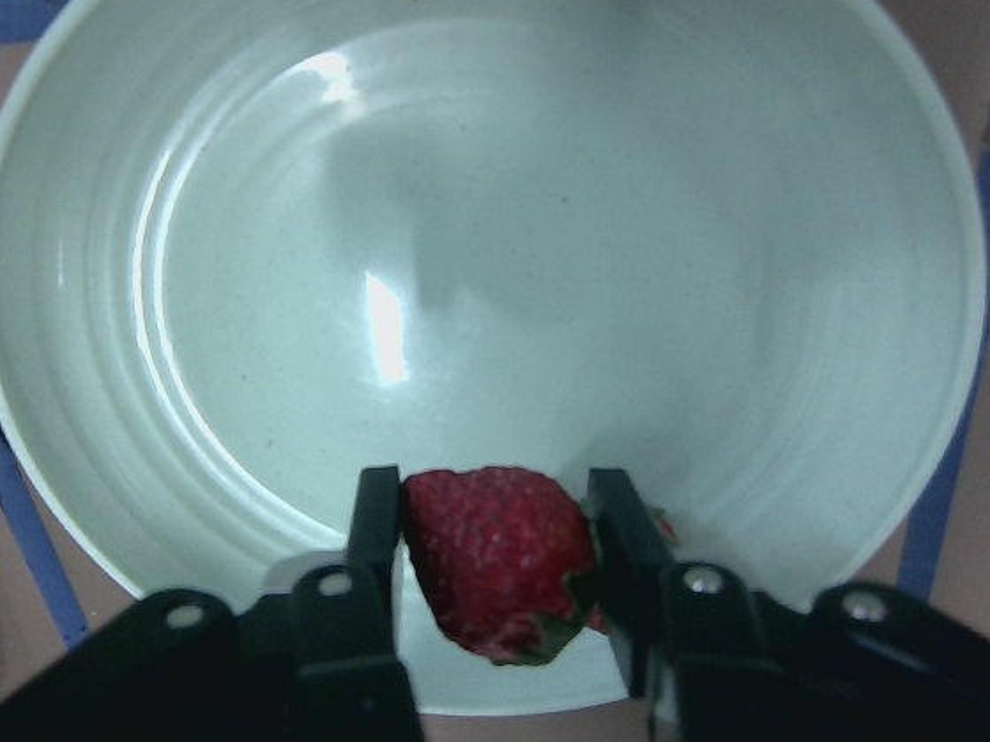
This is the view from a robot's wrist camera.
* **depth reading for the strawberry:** 133 mm
